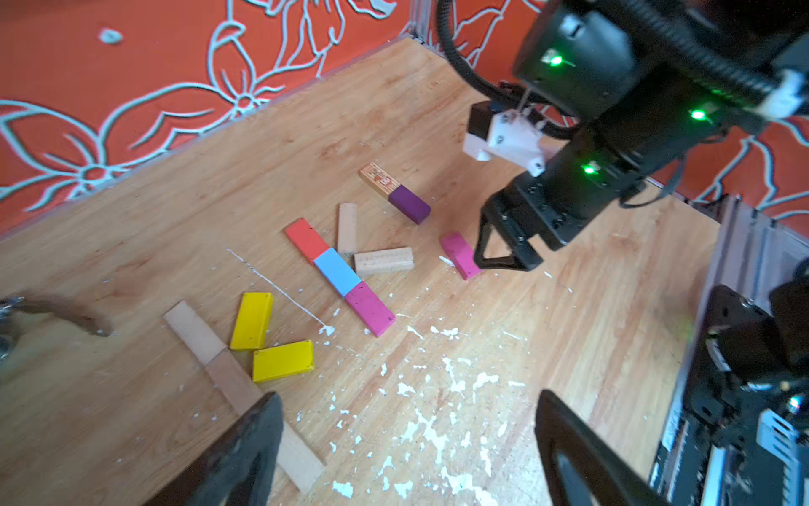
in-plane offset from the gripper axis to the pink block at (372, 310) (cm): left: 4.3; down: 12.6
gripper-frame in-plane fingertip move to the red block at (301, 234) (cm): left: 14.1; down: 7.0
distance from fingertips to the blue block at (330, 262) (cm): 28.1
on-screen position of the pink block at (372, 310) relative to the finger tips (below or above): above
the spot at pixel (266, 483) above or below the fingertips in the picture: below
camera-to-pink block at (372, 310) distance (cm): 33.2
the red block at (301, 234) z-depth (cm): 37.3
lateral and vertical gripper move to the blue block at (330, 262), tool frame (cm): left: 9.9; down: 9.2
